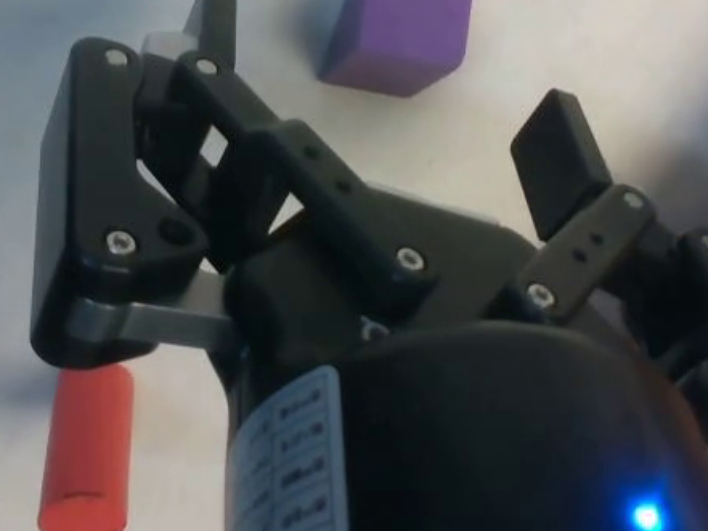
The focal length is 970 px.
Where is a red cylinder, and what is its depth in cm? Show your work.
Pixel: (82, 512)
Edge pixels: (47, 452), (129, 457)
Size in pixels = √((129 - 47)² + (457 - 452)²) = 82 px
Physical size ≈ 2.8 cm
Distance from the camera = focal length · physical size / size in pixels = 970 · 2.8 / 82 = 33.1 cm
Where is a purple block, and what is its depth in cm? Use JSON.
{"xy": [403, 23], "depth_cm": 25.4}
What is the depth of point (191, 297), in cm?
15.0
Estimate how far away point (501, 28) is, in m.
0.282
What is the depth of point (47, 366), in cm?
36.6
